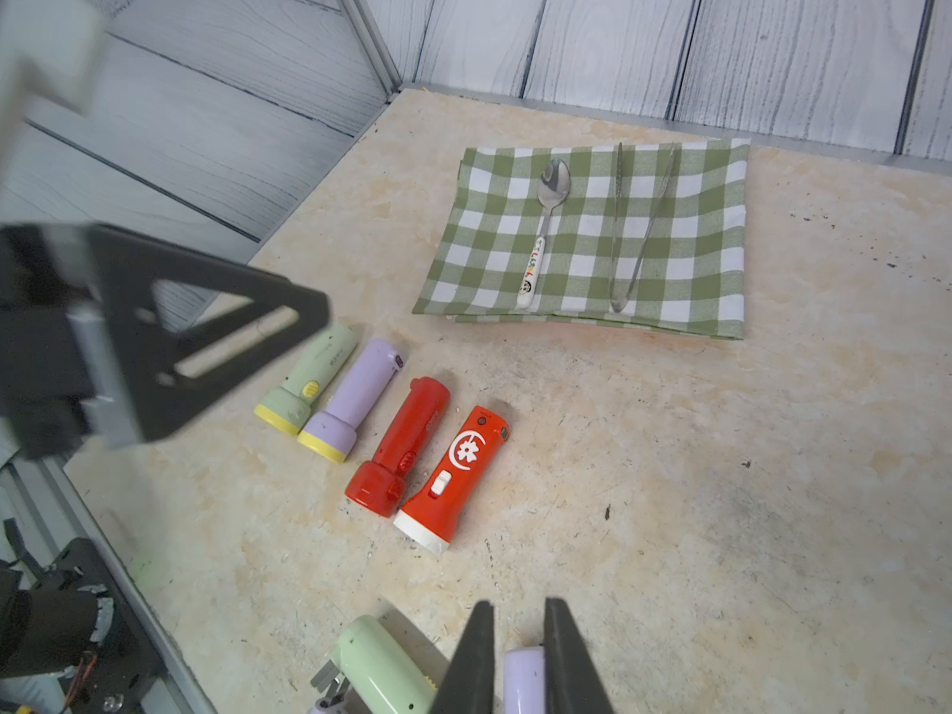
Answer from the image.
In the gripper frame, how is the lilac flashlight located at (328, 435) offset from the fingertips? 179 mm left / 117 mm down / 242 mm forward.
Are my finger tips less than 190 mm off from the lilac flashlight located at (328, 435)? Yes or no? No.
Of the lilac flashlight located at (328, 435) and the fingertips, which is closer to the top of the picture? The lilac flashlight located at (328, 435).
